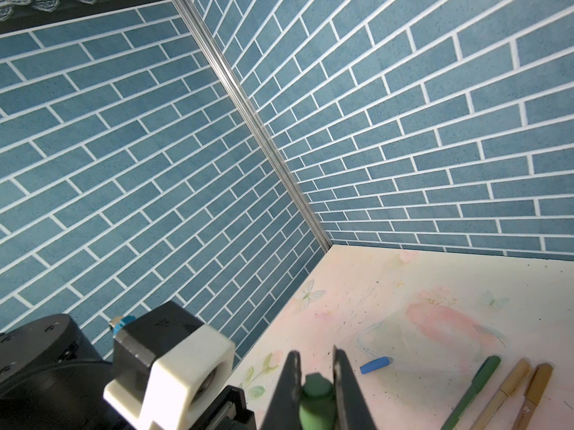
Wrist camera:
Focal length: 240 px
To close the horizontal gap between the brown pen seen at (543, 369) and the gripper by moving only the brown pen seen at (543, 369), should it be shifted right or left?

left

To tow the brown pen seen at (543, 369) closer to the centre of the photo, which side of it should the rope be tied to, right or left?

left

